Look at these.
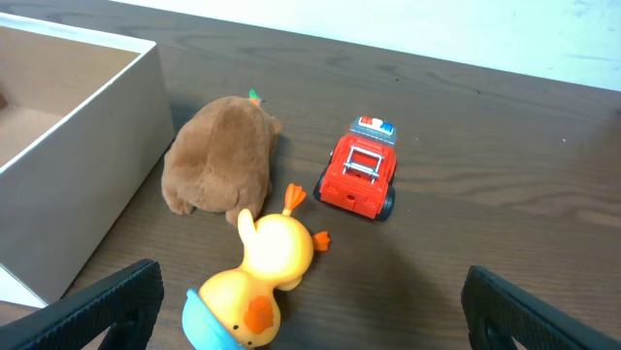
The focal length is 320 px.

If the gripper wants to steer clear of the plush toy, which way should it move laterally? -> Right
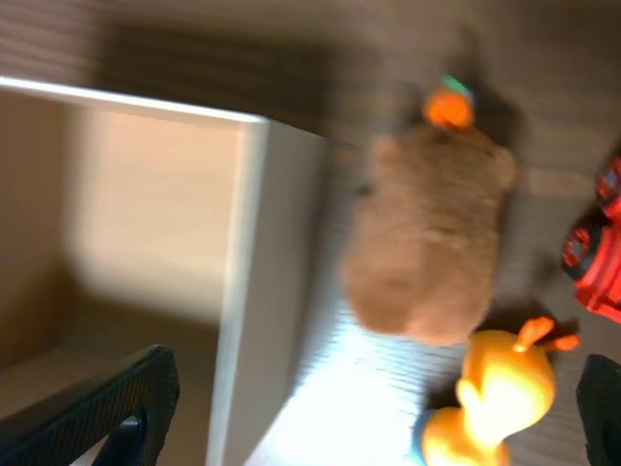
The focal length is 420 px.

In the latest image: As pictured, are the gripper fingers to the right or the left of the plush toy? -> Left
